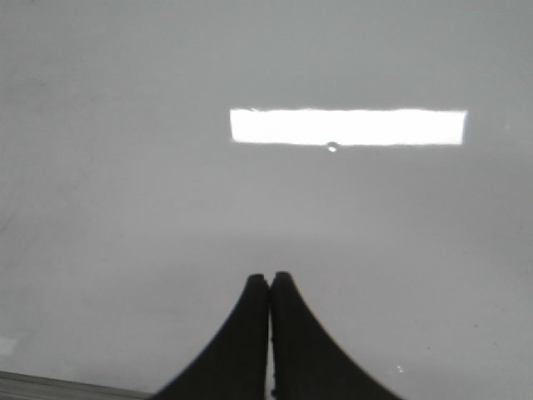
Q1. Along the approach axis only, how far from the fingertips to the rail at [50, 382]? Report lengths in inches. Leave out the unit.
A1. 1.8

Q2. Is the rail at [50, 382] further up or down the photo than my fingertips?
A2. down

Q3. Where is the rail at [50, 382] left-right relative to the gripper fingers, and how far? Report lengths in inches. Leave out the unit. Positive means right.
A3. -3.9

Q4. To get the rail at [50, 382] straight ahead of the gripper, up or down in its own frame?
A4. down

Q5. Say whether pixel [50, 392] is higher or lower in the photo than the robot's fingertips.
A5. lower

